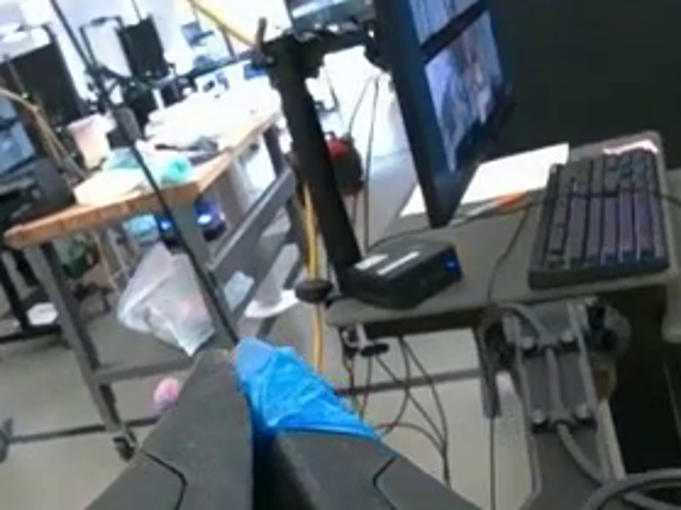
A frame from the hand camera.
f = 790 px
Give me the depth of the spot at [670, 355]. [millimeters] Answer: 1070 mm
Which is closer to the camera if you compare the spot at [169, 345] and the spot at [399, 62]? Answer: the spot at [399, 62]
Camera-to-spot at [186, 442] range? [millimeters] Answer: 74 mm
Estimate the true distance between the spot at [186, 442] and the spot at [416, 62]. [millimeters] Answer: 996 mm
